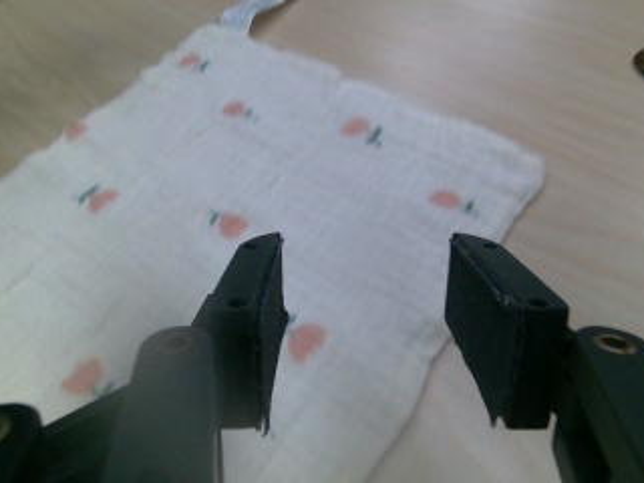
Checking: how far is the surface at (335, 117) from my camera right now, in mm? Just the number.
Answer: 276
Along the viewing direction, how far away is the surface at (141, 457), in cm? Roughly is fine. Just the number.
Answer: 5
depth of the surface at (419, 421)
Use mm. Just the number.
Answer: 164
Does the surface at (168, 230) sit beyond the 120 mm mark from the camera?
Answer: Yes.
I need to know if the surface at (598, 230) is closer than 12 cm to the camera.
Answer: No.
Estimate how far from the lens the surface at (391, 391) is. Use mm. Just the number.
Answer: 172
